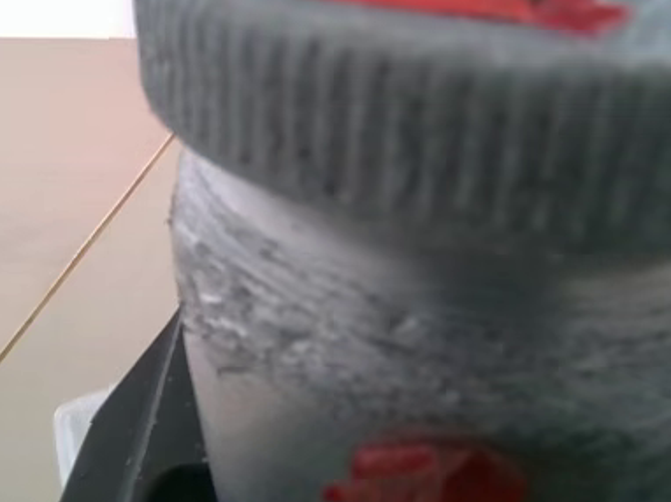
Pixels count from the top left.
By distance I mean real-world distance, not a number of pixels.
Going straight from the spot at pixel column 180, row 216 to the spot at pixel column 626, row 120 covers 0.040 m.
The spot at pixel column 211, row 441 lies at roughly 0.064 m from the camera.
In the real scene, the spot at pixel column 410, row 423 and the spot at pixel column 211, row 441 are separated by 0.019 m, point to point.
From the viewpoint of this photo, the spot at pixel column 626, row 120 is 0.045 m away.
